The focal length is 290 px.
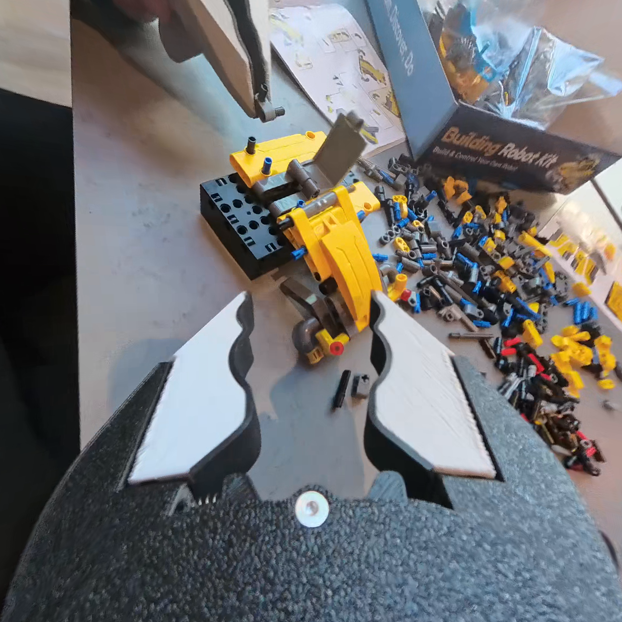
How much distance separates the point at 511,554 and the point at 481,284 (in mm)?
236

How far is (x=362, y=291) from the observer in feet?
0.54

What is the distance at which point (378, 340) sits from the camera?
0.10 meters

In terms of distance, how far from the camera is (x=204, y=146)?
21.1 cm

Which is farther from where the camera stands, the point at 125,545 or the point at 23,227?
the point at 23,227

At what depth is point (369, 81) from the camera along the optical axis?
12.15 inches

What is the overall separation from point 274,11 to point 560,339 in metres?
0.40

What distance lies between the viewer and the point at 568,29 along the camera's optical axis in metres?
0.38

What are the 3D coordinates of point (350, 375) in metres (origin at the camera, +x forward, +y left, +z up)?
(0.179, -0.024, -0.041)

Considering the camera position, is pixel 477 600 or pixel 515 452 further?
pixel 515 452

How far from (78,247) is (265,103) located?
14.0cm

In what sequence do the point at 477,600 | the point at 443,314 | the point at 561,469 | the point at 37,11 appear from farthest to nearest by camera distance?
1. the point at 37,11
2. the point at 443,314
3. the point at 561,469
4. the point at 477,600

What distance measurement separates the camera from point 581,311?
0.28m

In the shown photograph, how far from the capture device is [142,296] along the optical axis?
15.8cm

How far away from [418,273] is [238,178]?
0.487ft

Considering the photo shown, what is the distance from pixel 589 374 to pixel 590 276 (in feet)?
0.40

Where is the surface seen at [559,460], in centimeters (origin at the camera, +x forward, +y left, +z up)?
(20.3, -17.9, -10.9)

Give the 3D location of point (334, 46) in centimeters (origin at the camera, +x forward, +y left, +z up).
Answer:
(30.0, -2.3, 26.1)

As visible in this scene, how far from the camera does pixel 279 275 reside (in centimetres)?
19.0

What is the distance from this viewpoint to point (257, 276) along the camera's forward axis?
0.596ft

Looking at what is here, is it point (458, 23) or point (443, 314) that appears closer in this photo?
point (443, 314)

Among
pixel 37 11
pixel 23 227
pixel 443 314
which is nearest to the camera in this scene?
pixel 443 314
